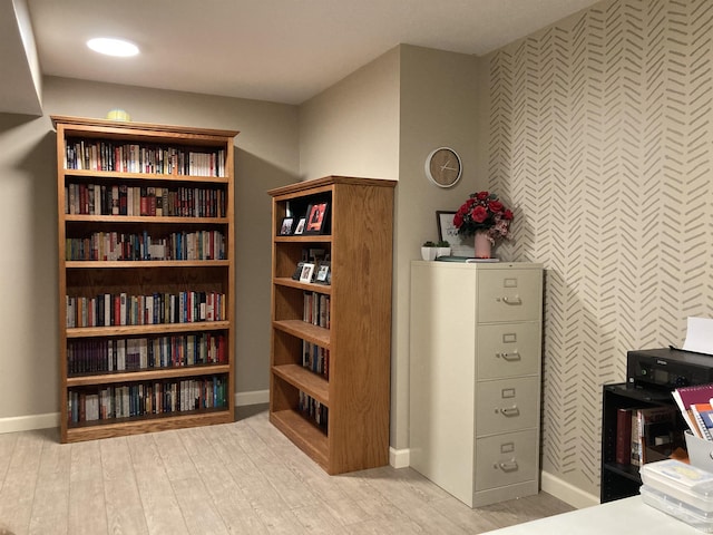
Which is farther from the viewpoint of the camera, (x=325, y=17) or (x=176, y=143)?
(x=176, y=143)

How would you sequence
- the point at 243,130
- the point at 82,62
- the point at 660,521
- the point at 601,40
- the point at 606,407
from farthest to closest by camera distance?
the point at 243,130 → the point at 82,62 → the point at 601,40 → the point at 606,407 → the point at 660,521

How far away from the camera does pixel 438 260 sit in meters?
3.31

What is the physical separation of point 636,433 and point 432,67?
2245mm

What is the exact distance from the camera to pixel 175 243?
433cm

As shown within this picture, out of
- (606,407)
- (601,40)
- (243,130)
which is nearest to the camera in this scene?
(606,407)

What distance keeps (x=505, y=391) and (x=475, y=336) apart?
36 centimetres

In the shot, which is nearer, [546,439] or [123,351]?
[546,439]

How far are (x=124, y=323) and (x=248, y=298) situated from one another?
980mm

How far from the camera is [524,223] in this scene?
330cm

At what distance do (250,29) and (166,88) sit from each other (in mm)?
1482

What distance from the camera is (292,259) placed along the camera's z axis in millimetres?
4312

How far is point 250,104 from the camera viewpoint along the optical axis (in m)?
4.73

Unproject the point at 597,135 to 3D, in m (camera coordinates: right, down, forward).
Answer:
(1.15, -0.63, 2.84)

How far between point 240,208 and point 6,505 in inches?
99.5

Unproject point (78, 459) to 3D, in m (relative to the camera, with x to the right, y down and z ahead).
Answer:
(-1.66, 1.15, 3.56)

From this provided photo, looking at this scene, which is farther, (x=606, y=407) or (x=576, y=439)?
(x=576, y=439)

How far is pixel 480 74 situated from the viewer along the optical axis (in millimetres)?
3617

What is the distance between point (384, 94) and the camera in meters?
3.56

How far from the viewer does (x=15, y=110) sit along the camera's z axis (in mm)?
3971

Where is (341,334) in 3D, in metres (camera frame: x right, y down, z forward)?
(-0.08, 0.38, 3.34)

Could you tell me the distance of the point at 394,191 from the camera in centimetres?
344

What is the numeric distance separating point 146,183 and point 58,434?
183 cm
